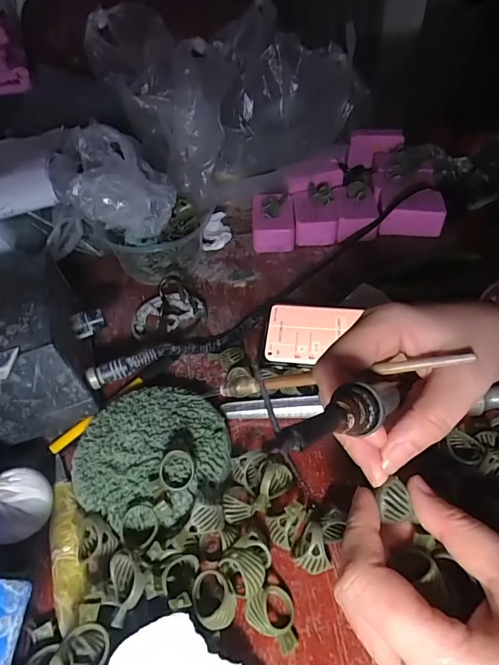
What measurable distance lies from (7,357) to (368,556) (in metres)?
0.23

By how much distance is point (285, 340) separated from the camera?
362mm

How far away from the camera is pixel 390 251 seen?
1.512 ft

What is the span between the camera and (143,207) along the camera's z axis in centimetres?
37.2

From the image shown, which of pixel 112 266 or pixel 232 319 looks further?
pixel 112 266

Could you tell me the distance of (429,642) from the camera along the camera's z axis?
0.15 m

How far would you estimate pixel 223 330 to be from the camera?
0.39 m

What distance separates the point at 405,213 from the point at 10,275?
393 millimetres

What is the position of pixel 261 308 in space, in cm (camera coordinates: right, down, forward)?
(1.2, -2.3, 40.6)

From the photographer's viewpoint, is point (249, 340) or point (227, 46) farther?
point (227, 46)

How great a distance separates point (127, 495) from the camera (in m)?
0.26

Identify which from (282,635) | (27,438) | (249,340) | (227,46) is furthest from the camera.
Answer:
(227,46)

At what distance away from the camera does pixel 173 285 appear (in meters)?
0.41

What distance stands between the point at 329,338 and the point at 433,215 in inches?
8.61

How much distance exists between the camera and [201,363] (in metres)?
0.36

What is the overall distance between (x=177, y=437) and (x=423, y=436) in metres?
0.16

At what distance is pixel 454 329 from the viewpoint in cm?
21.9

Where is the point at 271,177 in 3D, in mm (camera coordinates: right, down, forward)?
(26, -183, 490)

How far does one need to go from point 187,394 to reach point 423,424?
0.17 metres

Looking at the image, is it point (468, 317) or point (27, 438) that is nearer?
point (468, 317)

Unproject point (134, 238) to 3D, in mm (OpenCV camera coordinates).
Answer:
(-108, -88, 391)

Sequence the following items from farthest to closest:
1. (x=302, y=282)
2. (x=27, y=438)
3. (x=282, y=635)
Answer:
(x=302, y=282) → (x=27, y=438) → (x=282, y=635)

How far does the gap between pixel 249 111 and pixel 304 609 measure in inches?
17.62
